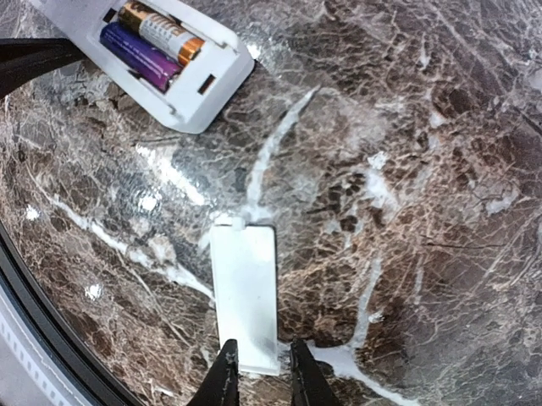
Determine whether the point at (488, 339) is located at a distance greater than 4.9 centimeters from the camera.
Yes
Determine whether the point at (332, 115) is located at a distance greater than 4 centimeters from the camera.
Yes
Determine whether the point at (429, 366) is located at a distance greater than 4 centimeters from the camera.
Yes
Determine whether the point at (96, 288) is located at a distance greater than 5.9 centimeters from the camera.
Yes
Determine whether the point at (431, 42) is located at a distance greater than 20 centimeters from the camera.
No
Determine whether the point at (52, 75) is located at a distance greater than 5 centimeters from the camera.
Yes
